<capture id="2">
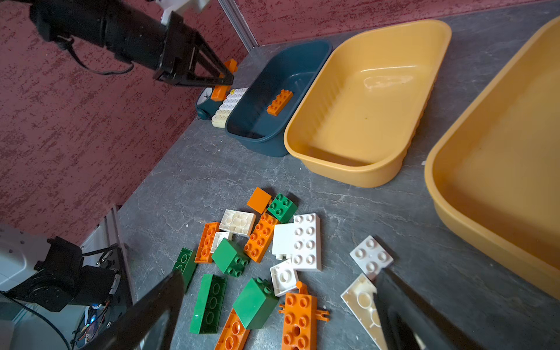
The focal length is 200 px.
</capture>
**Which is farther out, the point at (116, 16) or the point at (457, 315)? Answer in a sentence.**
I think the point at (116, 16).

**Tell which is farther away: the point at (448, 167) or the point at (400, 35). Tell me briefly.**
Farther: the point at (400, 35)

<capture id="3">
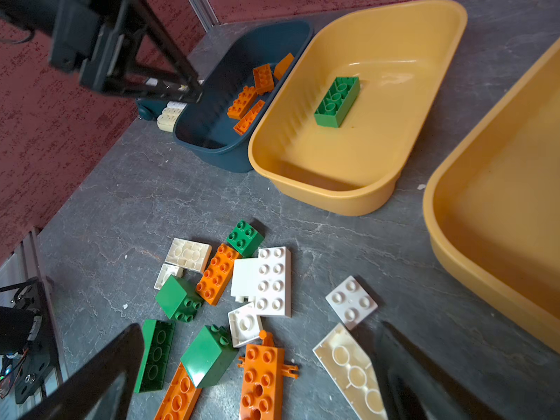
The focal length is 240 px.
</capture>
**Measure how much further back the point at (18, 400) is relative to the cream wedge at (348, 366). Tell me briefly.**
By about 11.4 cm.

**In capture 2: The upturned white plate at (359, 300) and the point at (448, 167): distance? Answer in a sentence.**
It's about 15.7 cm.

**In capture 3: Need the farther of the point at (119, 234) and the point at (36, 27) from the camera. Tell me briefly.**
the point at (119, 234)

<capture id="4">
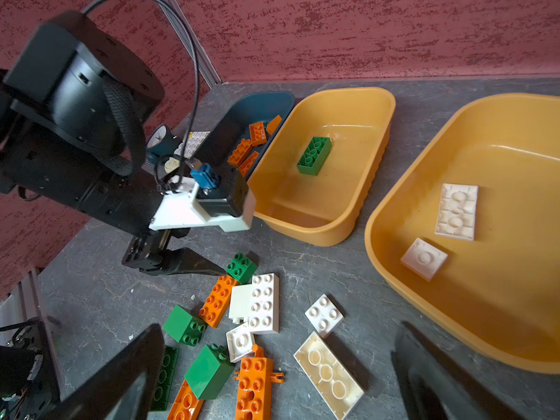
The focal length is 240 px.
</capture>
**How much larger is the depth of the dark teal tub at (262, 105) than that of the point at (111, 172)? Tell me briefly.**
About 30.4 cm.

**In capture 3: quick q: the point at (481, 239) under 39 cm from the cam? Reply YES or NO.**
YES.

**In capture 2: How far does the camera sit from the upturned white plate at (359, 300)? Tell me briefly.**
Depth: 19.1 cm.

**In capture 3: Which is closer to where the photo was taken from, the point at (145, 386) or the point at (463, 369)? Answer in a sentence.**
That would be the point at (463, 369).

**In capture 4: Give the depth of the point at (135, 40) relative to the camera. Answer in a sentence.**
It's roughly 64.0 cm from the lens.

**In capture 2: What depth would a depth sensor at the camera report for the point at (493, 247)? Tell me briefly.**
Estimated at 14.4 cm.

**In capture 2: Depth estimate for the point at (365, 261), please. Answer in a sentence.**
I'd say 21.3 cm.

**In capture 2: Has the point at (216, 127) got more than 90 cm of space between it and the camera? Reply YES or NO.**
NO.

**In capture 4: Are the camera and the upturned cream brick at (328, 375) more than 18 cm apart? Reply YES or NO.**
YES.

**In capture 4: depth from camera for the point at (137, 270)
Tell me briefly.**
44.0 cm or so.

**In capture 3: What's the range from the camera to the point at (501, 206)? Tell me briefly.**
Estimated at 21.8 cm.

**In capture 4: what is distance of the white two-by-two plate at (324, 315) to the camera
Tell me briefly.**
About 26.9 cm.

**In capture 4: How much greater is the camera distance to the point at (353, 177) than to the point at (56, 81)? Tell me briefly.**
21.5 cm, approximately.

